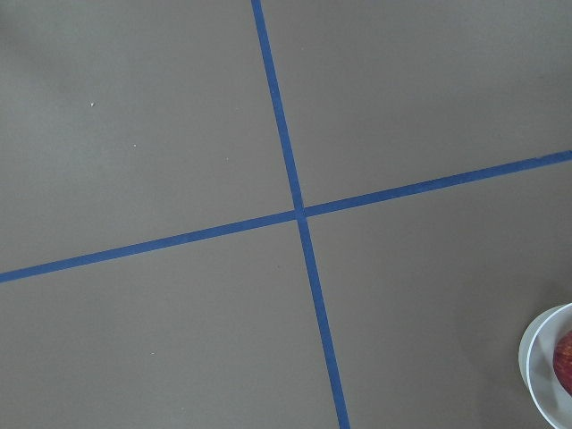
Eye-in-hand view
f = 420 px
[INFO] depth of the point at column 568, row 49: 0.407 meters
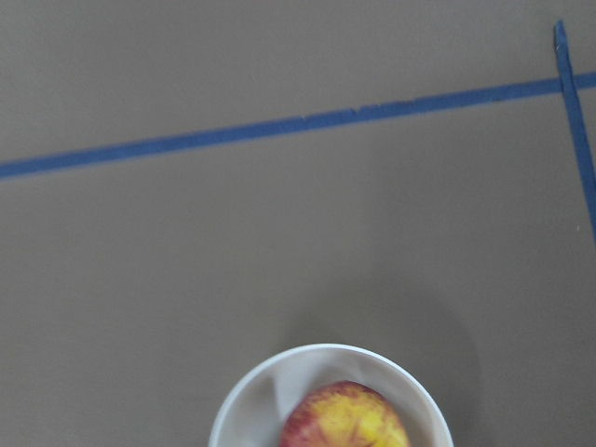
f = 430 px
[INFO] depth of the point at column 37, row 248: 0.253 meters
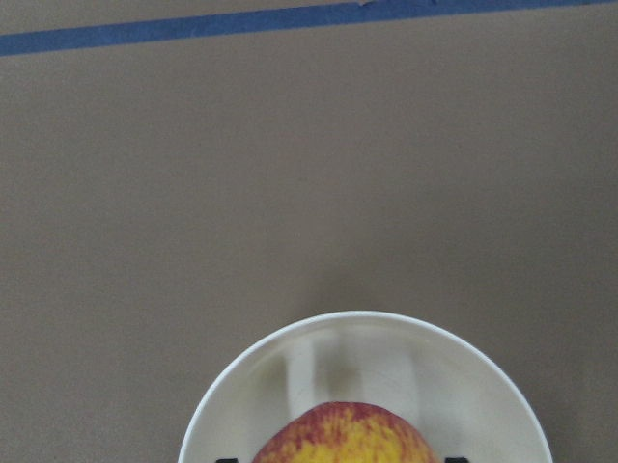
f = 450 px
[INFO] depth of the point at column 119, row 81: 0.202 meters
